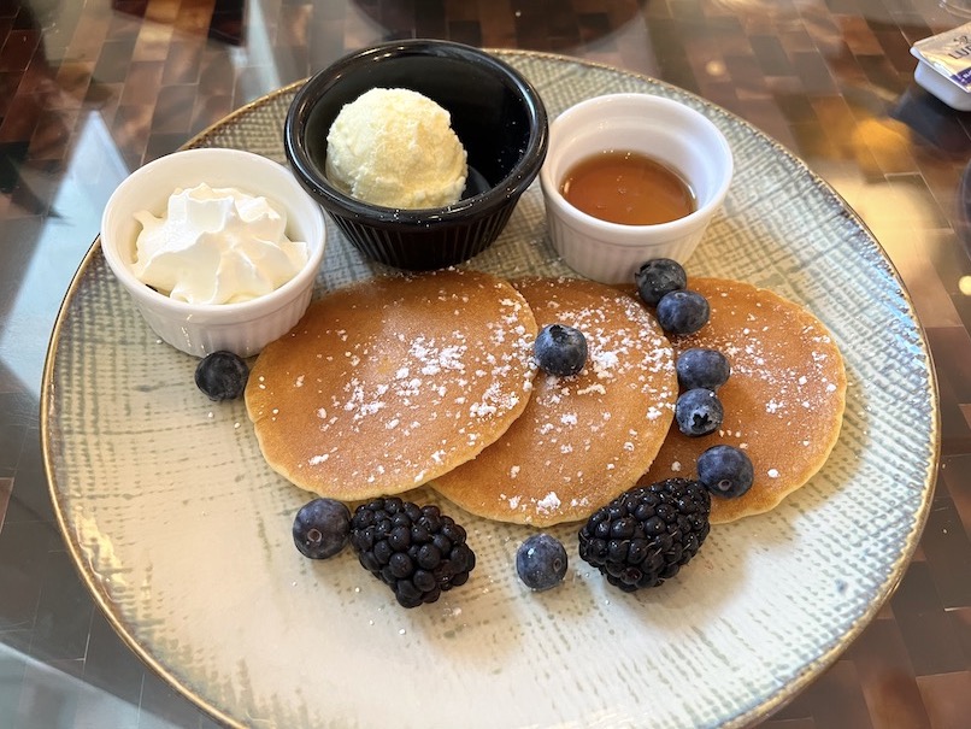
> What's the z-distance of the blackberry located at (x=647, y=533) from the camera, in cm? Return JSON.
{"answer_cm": 29.9}
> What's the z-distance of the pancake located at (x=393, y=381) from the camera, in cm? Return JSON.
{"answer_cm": 33.7}
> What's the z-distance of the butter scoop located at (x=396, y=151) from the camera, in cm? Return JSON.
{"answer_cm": 34.9}
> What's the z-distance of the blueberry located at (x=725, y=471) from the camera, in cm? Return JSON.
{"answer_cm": 31.4}
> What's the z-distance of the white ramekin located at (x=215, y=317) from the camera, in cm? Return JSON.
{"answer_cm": 33.1}
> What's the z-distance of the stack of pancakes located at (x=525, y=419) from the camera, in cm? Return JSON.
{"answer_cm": 33.3}
